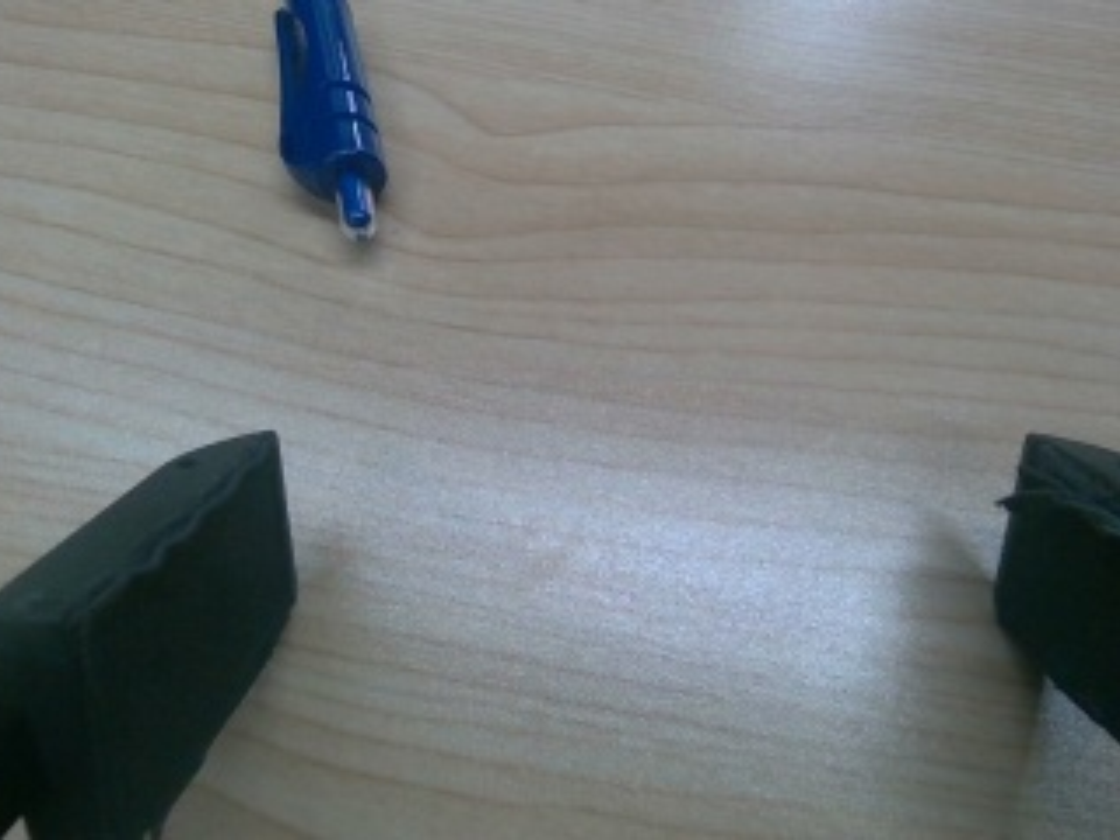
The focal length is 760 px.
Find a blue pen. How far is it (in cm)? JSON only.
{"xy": [327, 120], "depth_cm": 12.3}
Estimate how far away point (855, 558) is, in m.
0.101
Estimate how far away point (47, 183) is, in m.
0.131
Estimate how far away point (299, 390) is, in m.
0.112
